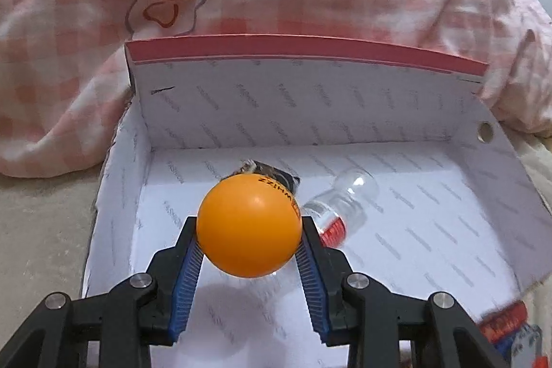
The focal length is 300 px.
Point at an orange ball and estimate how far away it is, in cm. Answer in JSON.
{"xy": [247, 221], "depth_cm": 8.9}
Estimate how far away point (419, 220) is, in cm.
17.6
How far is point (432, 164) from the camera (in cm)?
21.4
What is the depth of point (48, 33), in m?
0.15
